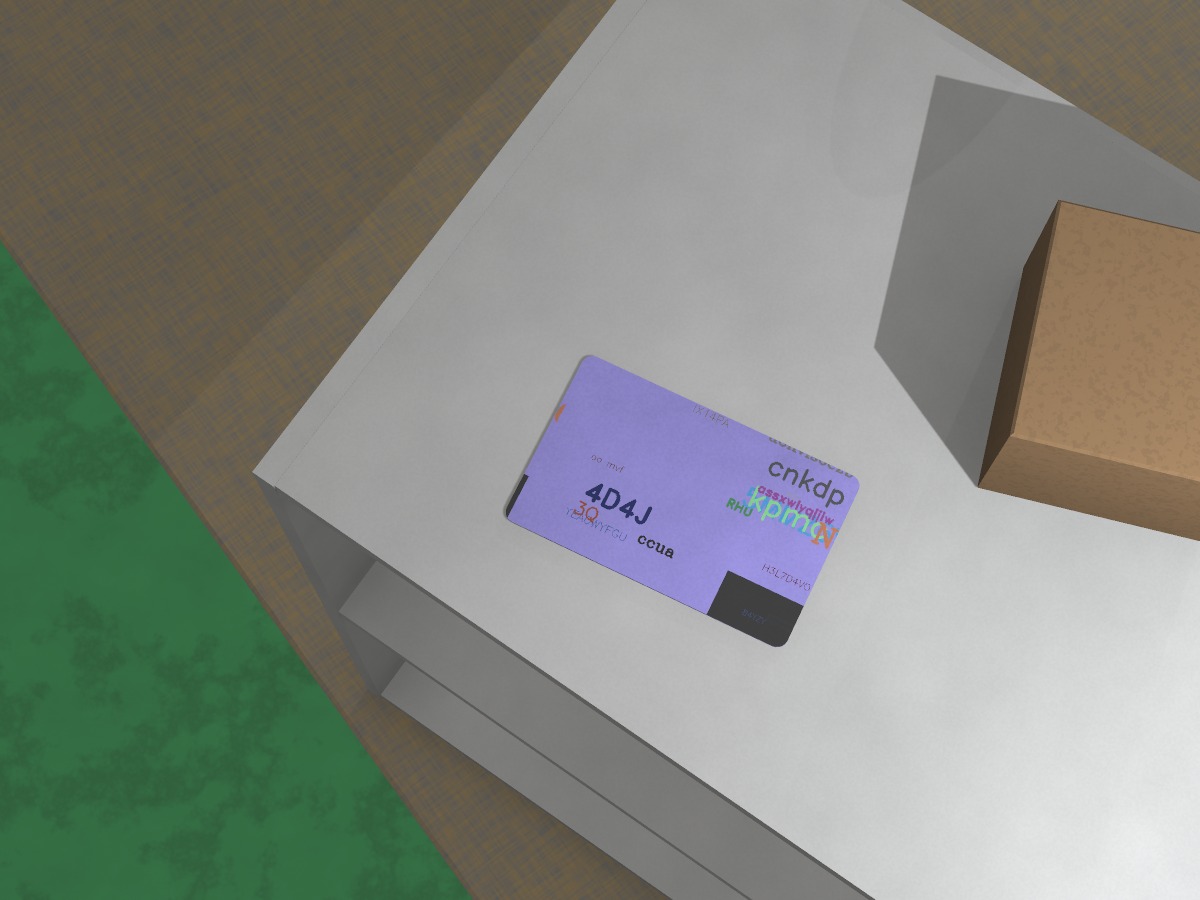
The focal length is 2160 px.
**Estimate the true distance between the card near 683,500 and the surface at 557,346.
(A) 13mm
(B) 122mm
(C) 58mm
(D) 27mm**
C

**dist the surface at 506,290 to the surface at 588,10?
(A) 425mm
(B) 773mm**
A

**How far apart, point to point, are the surface at 665,883 and the surface at 450,724?
(A) 160mm
(B) 111mm
(C) 78mm**
B

**Would the surface at 710,102 be more than 1200mm from the camera in this shot?
(A) Yes
(B) No**
B

**What's the as-the-crow-flies distance from the surface at 710,102 to the surface at 56,738?
(A) 604mm
(B) 305mm
(C) 2373mm
(D) 1197mm**
D

**Which is nearer to the camera, would you say: the surface at 588,10 or the card near 683,500?
(A) the surface at 588,10
(B) the card near 683,500**
B

**What distance is the surface at 506,290 from the camera at?
(A) 622mm
(B) 919mm**
A

**Work out which of the surface at 450,724 and the surface at 56,738 is closer to the camera.
(A) the surface at 56,738
(B) the surface at 450,724**
B

